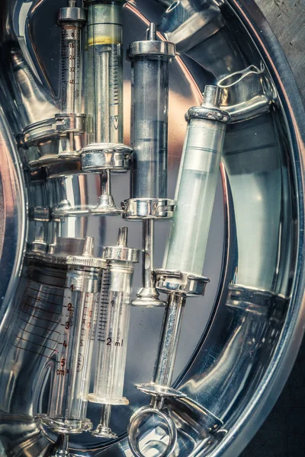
The range from the camera to the large glass syringe near <149, 147> is 42.5 cm.
Going by longest dimension, the larger of the syringe barrel flange near <180, 282> and the large glass syringe near <149, 147> is the large glass syringe.
By my estimate, the metal plunger rod near <169, 340> is 42.5 cm from the camera.
